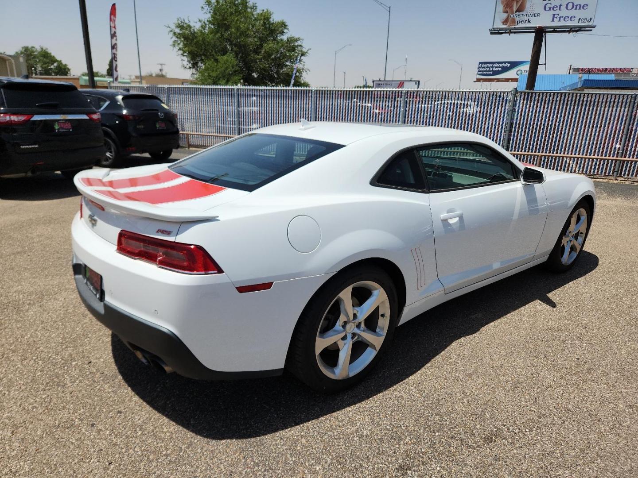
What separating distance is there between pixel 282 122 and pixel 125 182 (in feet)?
43.2

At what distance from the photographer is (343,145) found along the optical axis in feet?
8.64

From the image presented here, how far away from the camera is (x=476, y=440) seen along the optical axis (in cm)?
219

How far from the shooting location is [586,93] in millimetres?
11656

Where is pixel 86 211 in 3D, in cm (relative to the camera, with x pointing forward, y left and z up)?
(249, 130, 15)

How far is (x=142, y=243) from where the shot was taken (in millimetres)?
2010

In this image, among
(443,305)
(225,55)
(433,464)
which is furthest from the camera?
(225,55)

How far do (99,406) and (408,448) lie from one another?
1594 mm

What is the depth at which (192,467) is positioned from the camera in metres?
1.98

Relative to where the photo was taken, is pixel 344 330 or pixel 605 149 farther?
pixel 605 149

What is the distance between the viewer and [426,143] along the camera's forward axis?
9.76 ft

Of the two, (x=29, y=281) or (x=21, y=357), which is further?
(x=29, y=281)

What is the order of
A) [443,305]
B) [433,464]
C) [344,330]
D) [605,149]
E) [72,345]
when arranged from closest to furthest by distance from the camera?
[433,464] → [344,330] → [72,345] → [443,305] → [605,149]

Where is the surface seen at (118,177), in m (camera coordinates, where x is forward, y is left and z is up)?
(2.81, 1.26, 0.39)

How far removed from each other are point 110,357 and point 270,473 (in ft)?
4.57

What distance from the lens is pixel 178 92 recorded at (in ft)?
55.8

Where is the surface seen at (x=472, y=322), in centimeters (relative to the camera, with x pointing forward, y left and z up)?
(342, -117, -64)

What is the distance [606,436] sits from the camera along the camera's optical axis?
2.25 m

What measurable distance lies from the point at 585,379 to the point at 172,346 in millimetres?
2417

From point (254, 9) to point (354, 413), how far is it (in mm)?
45242

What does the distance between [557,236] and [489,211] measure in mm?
1321

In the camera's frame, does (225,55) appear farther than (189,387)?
Yes

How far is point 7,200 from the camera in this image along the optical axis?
6.79m
